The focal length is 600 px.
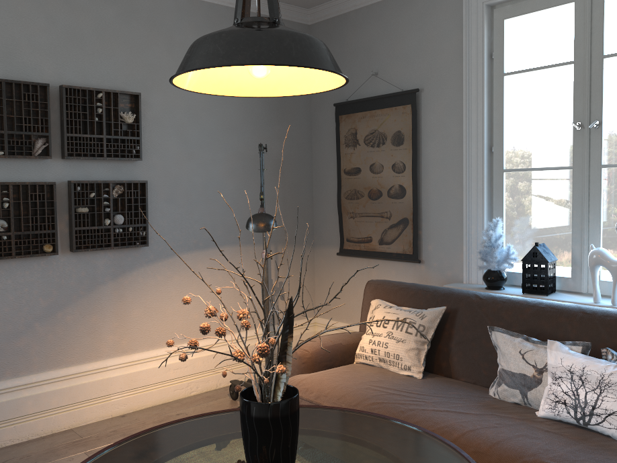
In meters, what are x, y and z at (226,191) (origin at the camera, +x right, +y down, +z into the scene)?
(-0.57, -0.28, 4.21)

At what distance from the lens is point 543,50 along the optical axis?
327cm

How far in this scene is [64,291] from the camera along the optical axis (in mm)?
3504

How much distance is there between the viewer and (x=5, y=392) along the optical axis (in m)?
3.29

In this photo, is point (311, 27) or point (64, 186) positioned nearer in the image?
point (64, 186)

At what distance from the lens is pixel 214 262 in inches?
164

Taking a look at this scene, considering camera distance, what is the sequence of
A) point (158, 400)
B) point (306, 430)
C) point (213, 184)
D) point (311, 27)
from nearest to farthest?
1. point (306, 430)
2. point (158, 400)
3. point (213, 184)
4. point (311, 27)

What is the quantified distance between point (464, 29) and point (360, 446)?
2.58 m

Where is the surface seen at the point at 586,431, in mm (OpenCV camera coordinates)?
(1042, 751, 2208)

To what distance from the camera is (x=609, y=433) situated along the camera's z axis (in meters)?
2.12

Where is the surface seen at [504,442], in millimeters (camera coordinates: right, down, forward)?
(714, 769, 2151)

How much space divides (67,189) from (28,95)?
55cm

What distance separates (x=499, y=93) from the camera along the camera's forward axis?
11.4ft

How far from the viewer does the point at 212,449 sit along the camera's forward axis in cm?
203

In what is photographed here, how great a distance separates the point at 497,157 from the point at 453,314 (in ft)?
3.50

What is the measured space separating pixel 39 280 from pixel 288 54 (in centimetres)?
253

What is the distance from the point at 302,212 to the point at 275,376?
3.01 metres

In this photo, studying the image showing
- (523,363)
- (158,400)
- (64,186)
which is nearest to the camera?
(523,363)

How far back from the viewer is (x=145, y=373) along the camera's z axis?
381cm

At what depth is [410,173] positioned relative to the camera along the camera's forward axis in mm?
3922

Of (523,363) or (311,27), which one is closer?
(523,363)

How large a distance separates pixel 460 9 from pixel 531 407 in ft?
7.78
